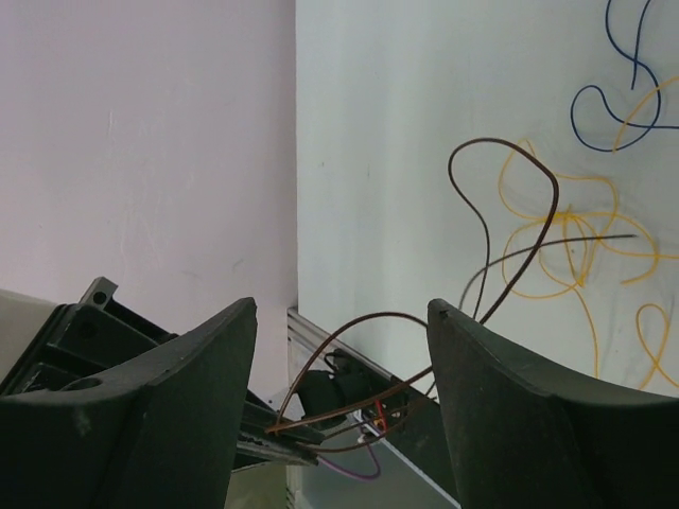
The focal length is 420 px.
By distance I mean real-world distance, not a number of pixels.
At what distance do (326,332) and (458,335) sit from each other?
0.738 m

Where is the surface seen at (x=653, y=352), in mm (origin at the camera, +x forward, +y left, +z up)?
(353, -266, -82)

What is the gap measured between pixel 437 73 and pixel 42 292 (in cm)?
71.5

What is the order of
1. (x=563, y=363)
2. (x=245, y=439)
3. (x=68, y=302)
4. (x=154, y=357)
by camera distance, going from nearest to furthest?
(x=154, y=357) < (x=245, y=439) < (x=563, y=363) < (x=68, y=302)

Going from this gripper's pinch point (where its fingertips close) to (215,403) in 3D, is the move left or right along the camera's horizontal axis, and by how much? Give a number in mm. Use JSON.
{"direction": "left", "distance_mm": 31}

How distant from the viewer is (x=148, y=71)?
0.716m

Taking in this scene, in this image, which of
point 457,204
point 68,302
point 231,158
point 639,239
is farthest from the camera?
point 231,158

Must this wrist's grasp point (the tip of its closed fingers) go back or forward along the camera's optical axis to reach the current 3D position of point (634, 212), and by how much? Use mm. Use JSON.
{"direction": "forward", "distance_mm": 203}

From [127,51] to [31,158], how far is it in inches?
9.29

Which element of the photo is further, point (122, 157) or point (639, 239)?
point (122, 157)

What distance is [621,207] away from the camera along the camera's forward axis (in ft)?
1.185

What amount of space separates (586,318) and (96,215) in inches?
29.60

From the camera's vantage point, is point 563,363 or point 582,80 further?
point 563,363

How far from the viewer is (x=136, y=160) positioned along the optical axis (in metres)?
0.735

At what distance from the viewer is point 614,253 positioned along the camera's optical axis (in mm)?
370

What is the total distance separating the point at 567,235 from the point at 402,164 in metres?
0.257

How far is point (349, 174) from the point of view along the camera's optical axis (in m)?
0.703

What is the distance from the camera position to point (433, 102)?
1.743 feet

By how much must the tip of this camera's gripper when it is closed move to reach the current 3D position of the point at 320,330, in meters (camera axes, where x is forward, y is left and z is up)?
(0.697, 0.046, -0.132)

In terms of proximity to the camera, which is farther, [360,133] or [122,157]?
[122,157]

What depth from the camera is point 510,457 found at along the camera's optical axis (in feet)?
0.246

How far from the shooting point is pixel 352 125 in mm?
682

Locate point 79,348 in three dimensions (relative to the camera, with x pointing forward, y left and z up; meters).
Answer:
(0.175, 0.113, -0.039)

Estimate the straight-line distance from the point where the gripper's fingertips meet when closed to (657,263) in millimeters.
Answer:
327

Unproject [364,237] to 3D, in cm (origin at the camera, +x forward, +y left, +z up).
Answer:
(68.6, -3.3, 3.4)

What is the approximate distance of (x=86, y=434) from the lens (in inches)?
2.07

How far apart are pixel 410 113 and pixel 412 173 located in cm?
8.0
